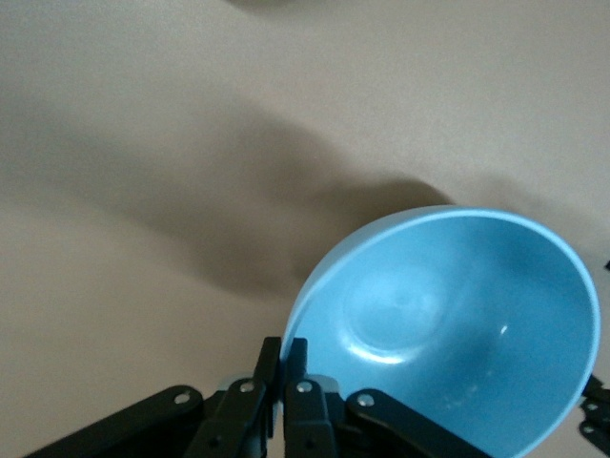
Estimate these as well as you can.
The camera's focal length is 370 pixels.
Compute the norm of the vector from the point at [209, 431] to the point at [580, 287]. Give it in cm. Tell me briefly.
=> Best guess: 15.4 cm.
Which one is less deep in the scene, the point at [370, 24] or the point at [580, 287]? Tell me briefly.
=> The nearer one is the point at [580, 287].
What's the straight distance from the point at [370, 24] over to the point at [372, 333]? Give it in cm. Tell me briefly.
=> Roughly 19.5 cm in a straight line.
